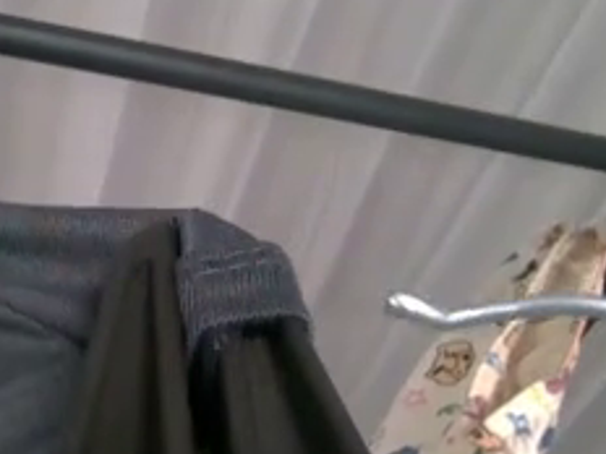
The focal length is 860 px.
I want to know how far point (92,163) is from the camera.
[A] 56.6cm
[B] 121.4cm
[B]
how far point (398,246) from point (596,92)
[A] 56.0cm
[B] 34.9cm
[B]
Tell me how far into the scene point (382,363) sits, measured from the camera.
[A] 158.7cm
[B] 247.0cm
[A]
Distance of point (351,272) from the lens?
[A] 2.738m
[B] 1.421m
[B]
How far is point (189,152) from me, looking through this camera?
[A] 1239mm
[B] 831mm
[A]
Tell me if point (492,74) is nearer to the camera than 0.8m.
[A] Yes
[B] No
[B]
